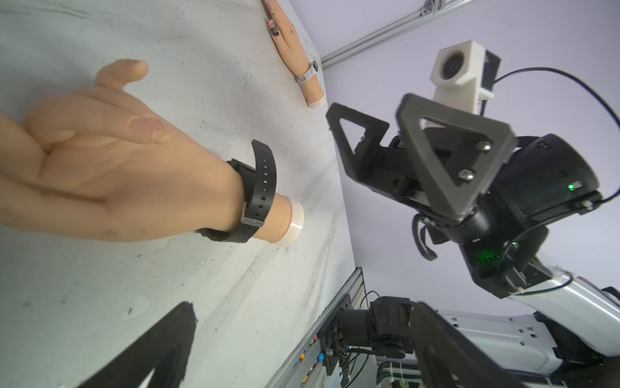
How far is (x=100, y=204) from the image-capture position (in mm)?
113

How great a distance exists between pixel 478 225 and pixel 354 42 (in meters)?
0.778

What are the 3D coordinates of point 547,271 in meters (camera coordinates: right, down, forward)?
(0.275, 0.083, 0.261)

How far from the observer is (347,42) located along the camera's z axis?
2.581ft

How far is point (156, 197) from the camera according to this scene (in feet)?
0.427

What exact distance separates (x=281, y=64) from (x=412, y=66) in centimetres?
51.2

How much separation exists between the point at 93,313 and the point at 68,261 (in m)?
0.032

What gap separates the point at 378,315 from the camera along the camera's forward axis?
1.350 ft

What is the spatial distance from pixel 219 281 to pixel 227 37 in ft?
0.974

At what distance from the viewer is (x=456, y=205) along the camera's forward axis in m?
0.147

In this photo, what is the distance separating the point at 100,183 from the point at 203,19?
0.241 m

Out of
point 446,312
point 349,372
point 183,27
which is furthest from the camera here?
point 349,372

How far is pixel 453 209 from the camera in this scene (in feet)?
0.483

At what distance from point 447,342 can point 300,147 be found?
42.7 cm

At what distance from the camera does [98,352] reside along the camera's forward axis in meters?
0.127

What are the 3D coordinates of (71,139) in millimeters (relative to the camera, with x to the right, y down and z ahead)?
(-119, -25, 106)

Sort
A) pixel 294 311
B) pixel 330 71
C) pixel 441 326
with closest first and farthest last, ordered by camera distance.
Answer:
pixel 441 326, pixel 294 311, pixel 330 71

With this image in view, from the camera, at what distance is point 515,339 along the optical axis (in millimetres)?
352

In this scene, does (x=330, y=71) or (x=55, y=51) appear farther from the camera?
(x=330, y=71)

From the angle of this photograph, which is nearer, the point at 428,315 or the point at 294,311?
the point at 428,315

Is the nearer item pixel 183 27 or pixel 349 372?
pixel 183 27

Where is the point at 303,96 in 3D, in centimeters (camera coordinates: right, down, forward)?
(-1.8, -22.9, 54.7)

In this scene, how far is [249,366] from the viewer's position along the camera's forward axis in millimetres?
231
